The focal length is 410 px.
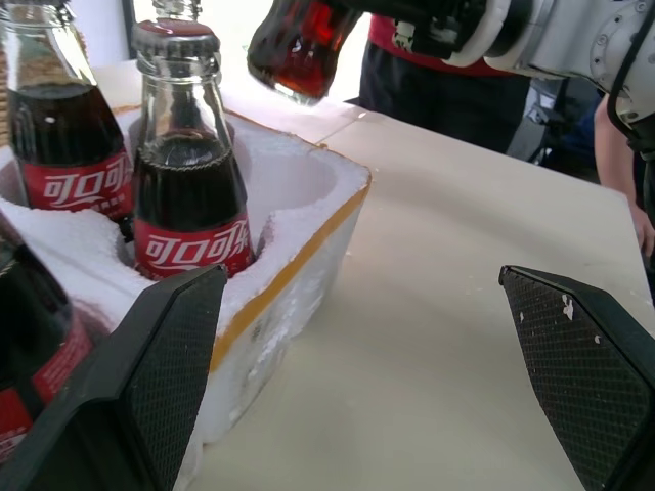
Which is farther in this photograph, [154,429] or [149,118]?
[149,118]

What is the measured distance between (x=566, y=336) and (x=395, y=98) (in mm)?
859

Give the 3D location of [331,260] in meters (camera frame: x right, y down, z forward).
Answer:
(0.002, 0.009, 0.256)

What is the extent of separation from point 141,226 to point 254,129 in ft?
0.450

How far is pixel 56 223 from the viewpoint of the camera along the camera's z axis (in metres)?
0.180

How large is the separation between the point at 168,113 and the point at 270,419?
0.165 metres

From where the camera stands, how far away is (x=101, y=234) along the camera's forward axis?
7.05 inches

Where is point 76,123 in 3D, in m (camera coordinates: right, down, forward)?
(-0.114, -0.056, 0.181)

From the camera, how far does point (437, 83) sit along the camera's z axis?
2.615ft

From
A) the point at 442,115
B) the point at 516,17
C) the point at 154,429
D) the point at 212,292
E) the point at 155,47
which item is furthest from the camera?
the point at 442,115

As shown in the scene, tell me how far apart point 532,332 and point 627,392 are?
0.029 m

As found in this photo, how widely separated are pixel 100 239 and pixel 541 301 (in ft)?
0.565

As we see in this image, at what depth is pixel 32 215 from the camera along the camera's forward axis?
0.182m

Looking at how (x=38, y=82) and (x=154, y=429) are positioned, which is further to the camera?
(x=38, y=82)

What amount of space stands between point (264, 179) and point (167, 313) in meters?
0.204

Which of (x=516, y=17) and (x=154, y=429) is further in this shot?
(x=516, y=17)

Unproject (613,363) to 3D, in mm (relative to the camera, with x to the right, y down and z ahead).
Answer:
(45, 19, 63)

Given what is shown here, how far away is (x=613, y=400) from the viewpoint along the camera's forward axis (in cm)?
6.3

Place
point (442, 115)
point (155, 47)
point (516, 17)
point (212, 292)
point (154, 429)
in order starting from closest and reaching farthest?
point (154, 429) < point (212, 292) < point (155, 47) < point (516, 17) < point (442, 115)

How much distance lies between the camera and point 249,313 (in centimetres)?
16.4

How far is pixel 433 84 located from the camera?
0.802 meters

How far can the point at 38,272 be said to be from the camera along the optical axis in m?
0.112

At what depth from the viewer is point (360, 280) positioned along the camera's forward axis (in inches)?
12.67
